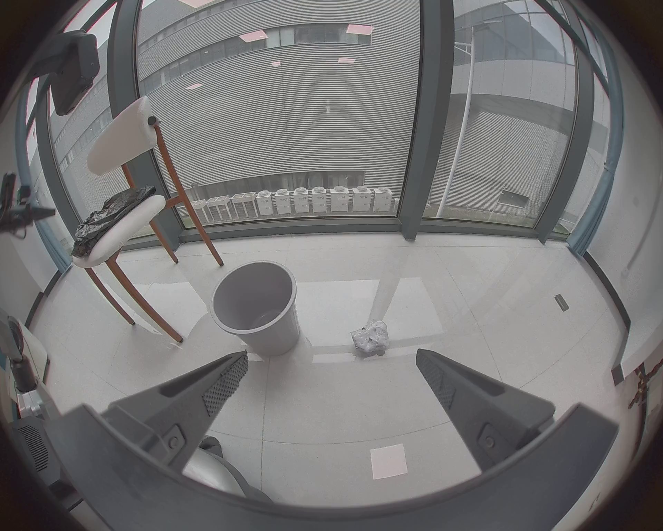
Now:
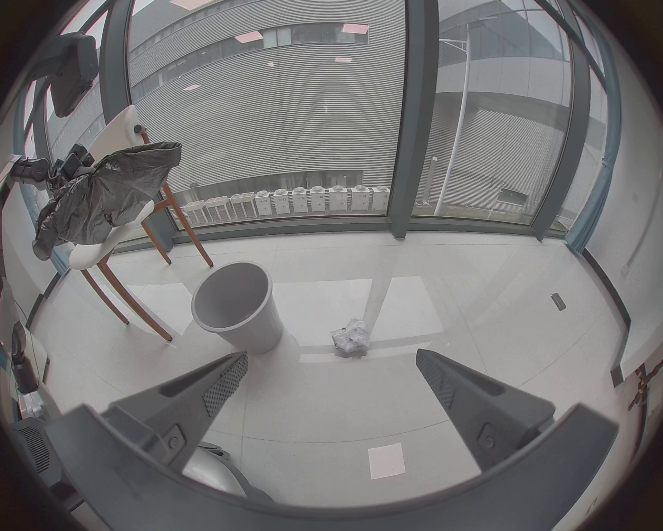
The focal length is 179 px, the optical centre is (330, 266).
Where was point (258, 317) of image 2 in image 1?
[284, 318]
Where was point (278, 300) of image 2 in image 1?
[293, 301]
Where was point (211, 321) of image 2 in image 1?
[231, 322]
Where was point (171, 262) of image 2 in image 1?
[178, 261]
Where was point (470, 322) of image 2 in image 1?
[479, 321]
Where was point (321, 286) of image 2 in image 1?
[336, 286]
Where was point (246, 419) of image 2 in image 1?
[265, 422]
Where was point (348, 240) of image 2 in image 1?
[359, 241]
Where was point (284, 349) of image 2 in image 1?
[299, 350]
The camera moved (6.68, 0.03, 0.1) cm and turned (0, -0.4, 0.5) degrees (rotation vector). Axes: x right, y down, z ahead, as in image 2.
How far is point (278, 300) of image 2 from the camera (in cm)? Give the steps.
Same point in image 1: (293, 301)
Lens distortion: small
Corrected for the turn = (293, 301) rotated by (0, 0.4, -0.5) degrees = (295, 301)
Shift in x = 295 − 278 = 17 px
Pixels from centre = 295 − 330 = -35 px
Depth = (focal length × move right − pixels from centre × move ahead) / shift = (179 × 6.68 − (-35) × 0.1) / 17 = (1195.72 − (-3.5)) / 17 = 1199.22 / 17 = 70.5 cm
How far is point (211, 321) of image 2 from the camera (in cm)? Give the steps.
Same point in image 1: (231, 322)
Lens distortion: too large to triangulate
Depth ≈ 46.1 cm
